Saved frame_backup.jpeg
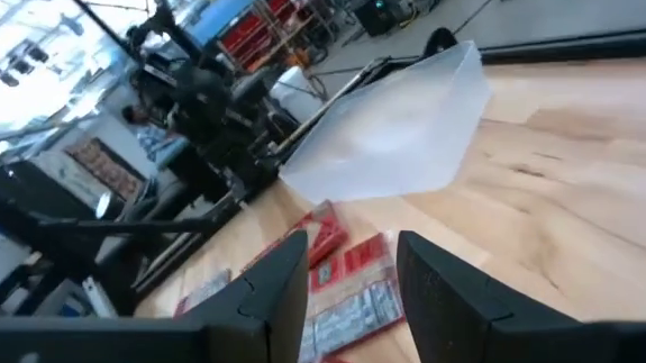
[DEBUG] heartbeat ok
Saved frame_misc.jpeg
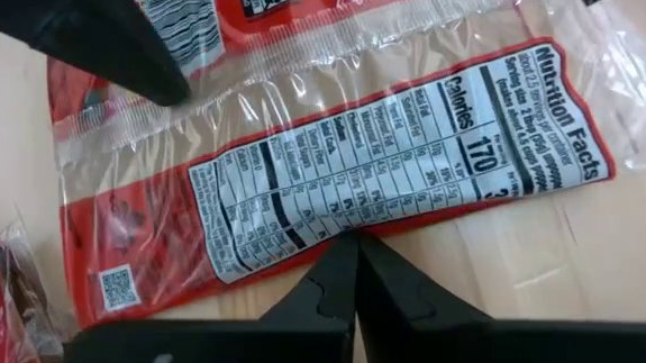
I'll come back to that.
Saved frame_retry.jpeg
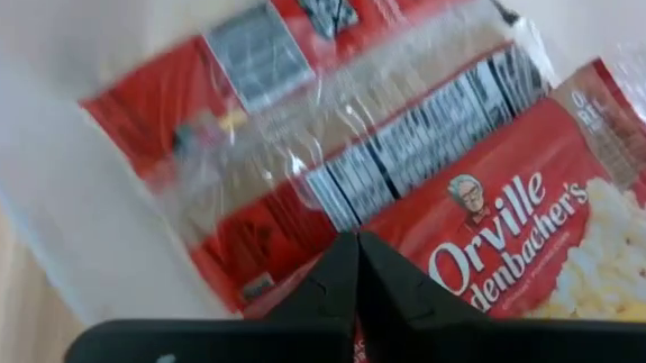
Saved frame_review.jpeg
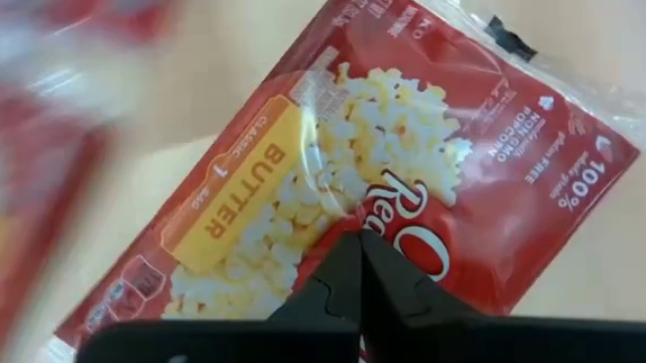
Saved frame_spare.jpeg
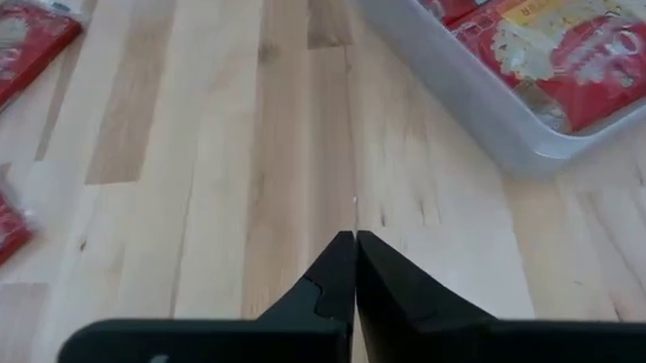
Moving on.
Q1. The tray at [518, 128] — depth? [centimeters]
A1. 20.6

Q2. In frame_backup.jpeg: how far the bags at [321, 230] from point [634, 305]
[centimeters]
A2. 29.4

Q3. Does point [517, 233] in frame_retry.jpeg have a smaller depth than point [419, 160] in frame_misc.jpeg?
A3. No.

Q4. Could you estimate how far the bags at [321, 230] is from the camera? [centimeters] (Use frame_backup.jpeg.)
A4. 43.4

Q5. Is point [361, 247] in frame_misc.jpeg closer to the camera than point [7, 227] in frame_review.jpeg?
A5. Yes.

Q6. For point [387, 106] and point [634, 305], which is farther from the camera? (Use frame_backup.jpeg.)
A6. point [387, 106]

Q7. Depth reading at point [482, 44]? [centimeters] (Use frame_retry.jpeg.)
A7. 15.2

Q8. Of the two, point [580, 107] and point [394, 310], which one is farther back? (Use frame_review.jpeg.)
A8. point [580, 107]

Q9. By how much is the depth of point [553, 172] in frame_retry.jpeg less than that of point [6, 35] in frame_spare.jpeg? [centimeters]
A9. 20.9

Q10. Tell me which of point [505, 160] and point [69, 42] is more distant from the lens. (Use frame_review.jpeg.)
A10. point [69, 42]

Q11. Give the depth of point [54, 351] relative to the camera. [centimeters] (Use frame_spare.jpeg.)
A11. 22.6

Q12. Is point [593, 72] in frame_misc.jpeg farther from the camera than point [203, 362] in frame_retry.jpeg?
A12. Yes.

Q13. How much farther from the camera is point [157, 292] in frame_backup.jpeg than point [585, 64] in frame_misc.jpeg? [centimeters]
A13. 58.6

